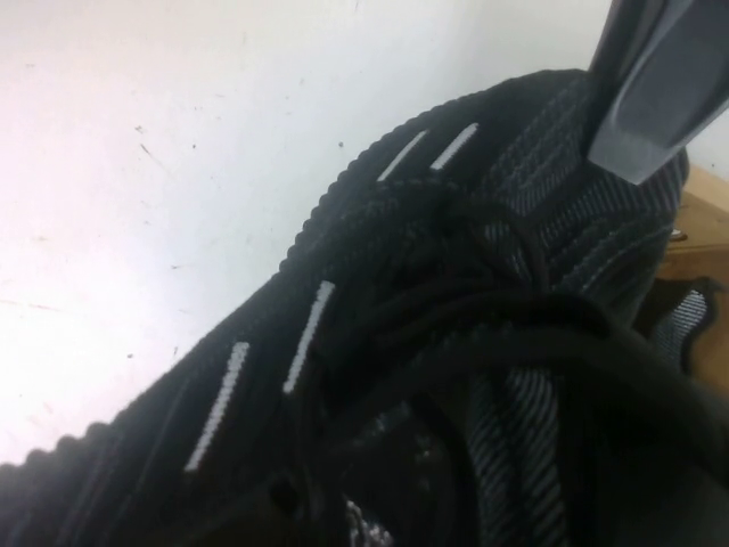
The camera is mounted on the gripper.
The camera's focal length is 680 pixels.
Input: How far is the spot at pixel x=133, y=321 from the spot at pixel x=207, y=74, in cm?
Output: Close to 15 cm.
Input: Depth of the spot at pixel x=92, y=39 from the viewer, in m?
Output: I'd say 0.38 m.
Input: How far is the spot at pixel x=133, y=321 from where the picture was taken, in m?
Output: Somewhere near 0.38 m.
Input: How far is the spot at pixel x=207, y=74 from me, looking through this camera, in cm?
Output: The spot at pixel x=207, y=74 sits about 41 cm away.
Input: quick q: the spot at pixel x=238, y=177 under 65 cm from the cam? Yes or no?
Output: Yes
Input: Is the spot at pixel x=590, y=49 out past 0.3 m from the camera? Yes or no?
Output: Yes
